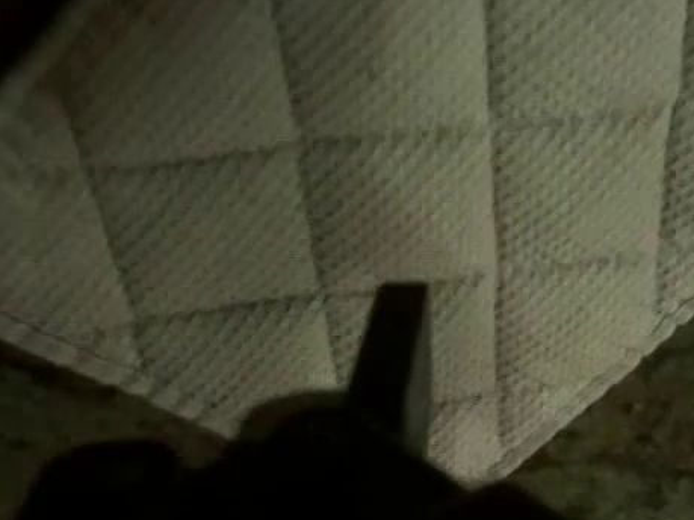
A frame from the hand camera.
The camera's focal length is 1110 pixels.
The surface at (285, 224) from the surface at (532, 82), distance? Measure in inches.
About 3.0 in.
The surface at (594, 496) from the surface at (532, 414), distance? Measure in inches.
About 2.7 in.
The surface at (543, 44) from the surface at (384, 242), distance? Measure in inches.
About 2.7 in.
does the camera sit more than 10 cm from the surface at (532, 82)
Yes.
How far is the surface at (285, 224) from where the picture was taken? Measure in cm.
About 29.7 cm.
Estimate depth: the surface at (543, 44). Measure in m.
About 0.277 m.
